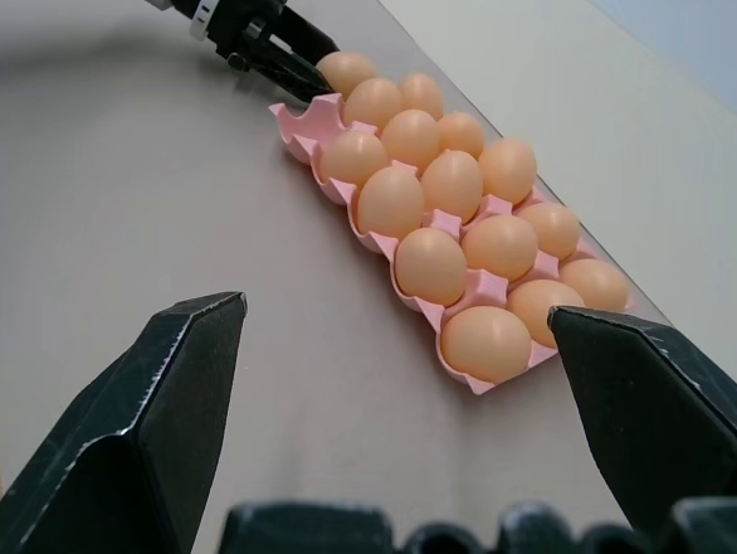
The camera is separated from the point at (504, 315) by 24.6 cm.
The estimated distance from the point at (692, 412) to the point at (326, 427) is 18.8 cm.
Along the camera's viewing axis, the point at (574, 246) is 30.4 cm out.
Between the point at (326, 427) and the point at (167, 375), the more distant from the lens is the point at (326, 427).
As the crow flies, the point at (504, 315) to the point at (167, 375) is 20.4 cm.
The 3D distance between the point at (401, 155) and the point at (169, 319) comes to 26.1 cm.
In the depth comparison of the point at (169, 319) and the point at (401, 155), the closer one is the point at (169, 319).
From the viewpoint of this photo, the point at (692, 412) is 6.3 cm away.
